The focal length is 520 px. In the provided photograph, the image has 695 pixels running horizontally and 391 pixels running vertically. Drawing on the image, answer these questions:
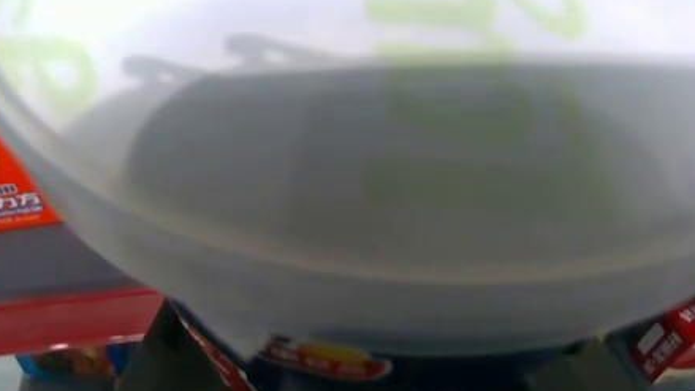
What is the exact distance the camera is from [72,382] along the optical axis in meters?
0.67

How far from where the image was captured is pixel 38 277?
34.1 centimetres

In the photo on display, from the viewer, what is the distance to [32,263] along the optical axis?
349mm

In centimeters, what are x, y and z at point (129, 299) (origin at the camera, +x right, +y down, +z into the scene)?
(-14.9, 7.1, 34.3)

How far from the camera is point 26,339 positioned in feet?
1.12

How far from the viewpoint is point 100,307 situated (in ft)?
1.12

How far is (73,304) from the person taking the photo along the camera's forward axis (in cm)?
33.7

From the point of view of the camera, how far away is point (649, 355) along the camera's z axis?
0.75 m

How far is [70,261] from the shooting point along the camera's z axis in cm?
35.2

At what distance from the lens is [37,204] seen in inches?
14.06
